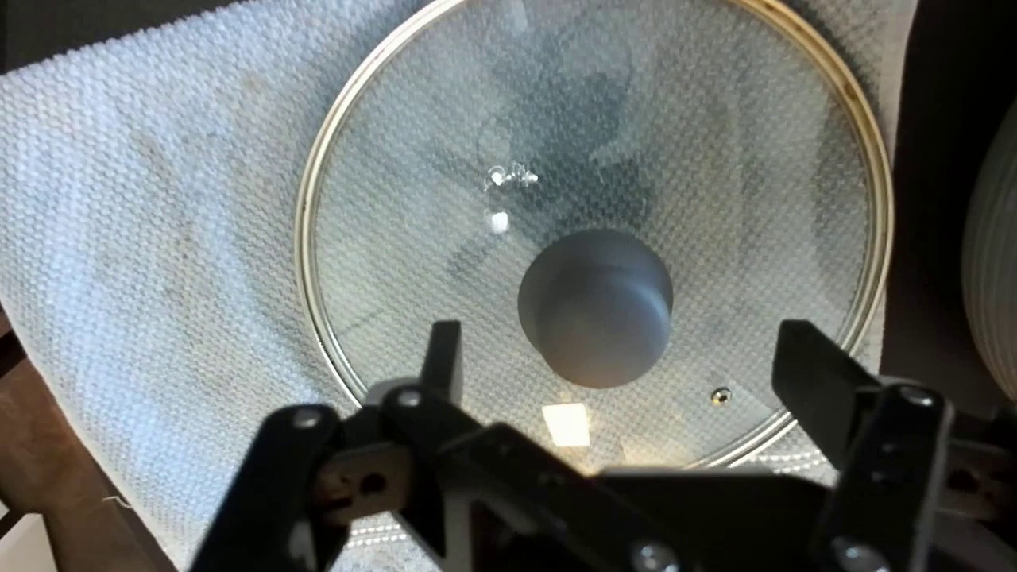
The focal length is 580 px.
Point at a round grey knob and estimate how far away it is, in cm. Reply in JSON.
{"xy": [594, 288], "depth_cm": 20.6}
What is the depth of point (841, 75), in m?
0.229
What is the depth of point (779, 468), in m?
0.312
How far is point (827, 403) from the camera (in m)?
0.135
